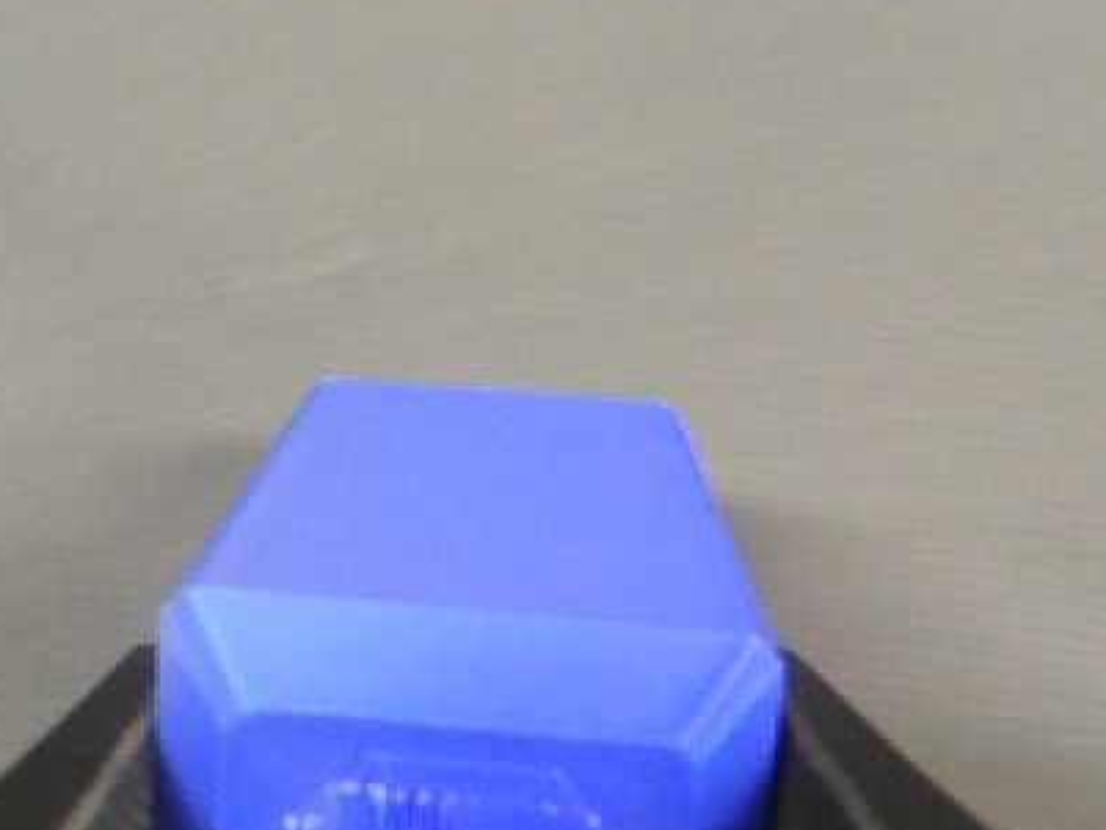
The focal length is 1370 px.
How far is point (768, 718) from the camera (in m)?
0.10
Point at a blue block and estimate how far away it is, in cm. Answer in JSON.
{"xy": [473, 687], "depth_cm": 10.2}
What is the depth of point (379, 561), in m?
0.12
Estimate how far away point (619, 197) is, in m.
0.23
